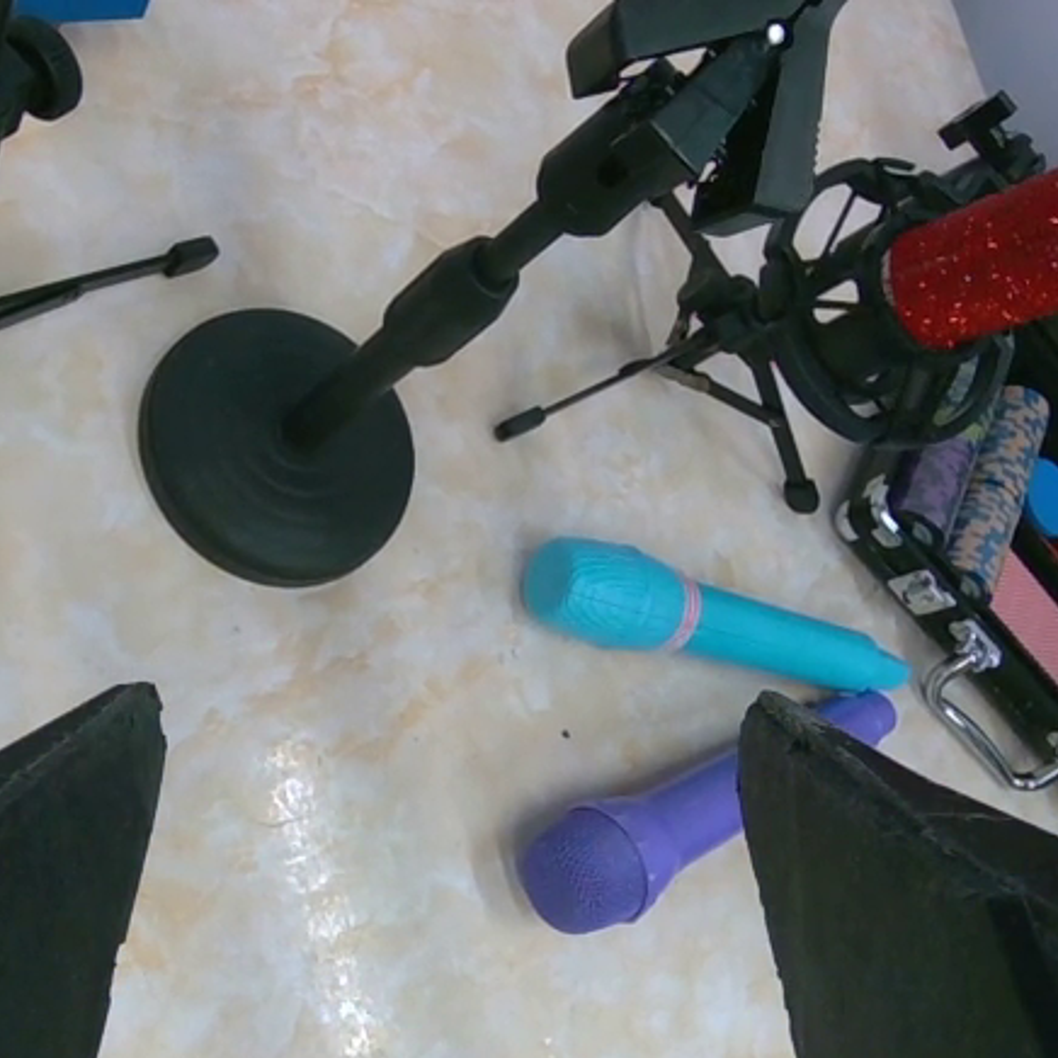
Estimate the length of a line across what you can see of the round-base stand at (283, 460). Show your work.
Physical span ≈ 10.7 cm
Endpoints: (185, 339), (365, 561)
Span in pixels = √((365 - 185)² + (561 - 339)²) = 286 px
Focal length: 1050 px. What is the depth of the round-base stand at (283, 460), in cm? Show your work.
Depth = focal length · physical span / span in pixels = 1050 · 10.7 / 286 = 39.3 cm
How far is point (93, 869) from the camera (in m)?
0.122
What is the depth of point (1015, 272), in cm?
29.6
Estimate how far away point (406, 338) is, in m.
0.313
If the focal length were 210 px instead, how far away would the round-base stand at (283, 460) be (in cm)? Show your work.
Depth = focal length · physical span / span in pixels = 210 · 10.7 / 286 = 7.9 cm
